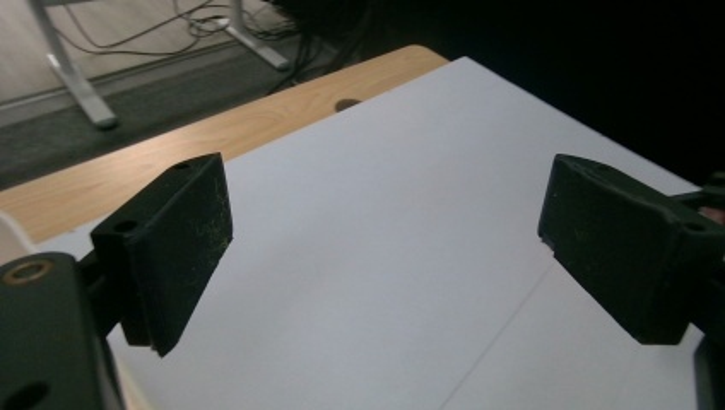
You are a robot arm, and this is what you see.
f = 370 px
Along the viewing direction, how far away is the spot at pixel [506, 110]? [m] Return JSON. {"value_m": 0.550}
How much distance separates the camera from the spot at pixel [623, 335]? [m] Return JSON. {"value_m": 0.325}
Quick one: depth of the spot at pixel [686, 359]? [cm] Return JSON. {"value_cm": 32.0}
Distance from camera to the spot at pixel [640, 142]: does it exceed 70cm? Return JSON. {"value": true}
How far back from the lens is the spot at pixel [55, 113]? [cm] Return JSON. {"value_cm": 137.7}
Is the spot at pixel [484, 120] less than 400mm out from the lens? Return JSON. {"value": false}
